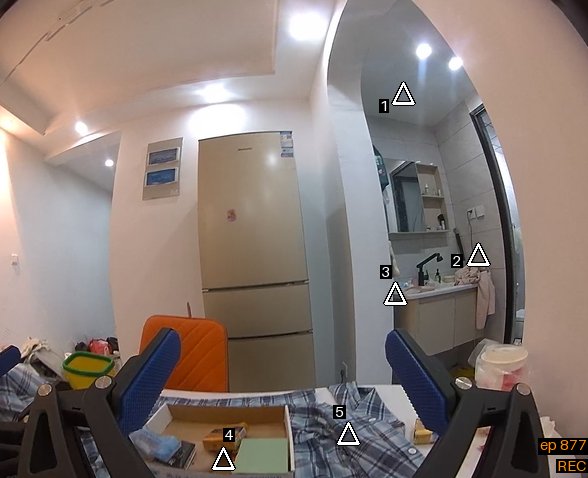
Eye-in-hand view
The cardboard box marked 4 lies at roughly 0.26 metres from the camera.
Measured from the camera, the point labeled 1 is 1.65 metres away.
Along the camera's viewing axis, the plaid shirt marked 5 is 0.28 metres out.
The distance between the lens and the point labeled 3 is 1.42 metres.
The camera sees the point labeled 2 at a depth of 1.62 metres.
